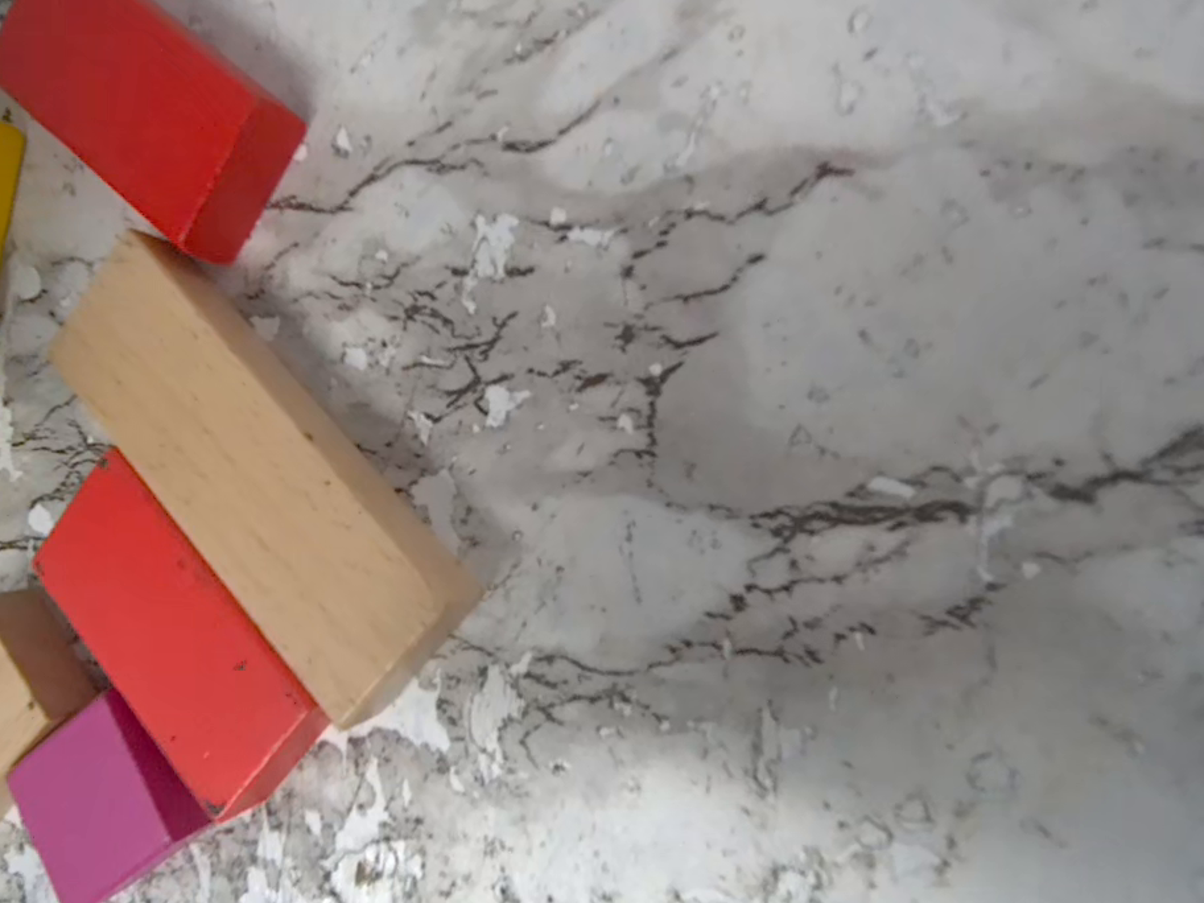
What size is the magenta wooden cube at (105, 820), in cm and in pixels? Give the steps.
Real size ≈ 3.1 cm
Edges: (44, 740), (145, 873)
Size in pixels = √((145 - 44)² + (873 - 740)²) = 167 px
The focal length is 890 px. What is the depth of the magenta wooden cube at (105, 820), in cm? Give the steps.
Distance from the camera = focal length · real size / size in pixels = 890 · 3.1 / 167 = 16.5 cm
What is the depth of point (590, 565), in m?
0.15
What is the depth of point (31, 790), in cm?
17.0
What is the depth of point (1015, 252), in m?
0.13
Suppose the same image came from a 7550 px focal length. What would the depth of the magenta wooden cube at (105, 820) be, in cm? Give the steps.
Distance from the camera = focal length · real size / size in pixels = 7550 · 3.1 / 167 = 140.1 cm
